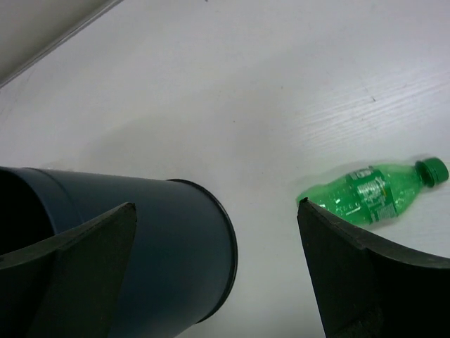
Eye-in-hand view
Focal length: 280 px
the green bottle offset from the fingertips along pointing direction ... 9 centimetres
lateral correction for the green bottle ... right
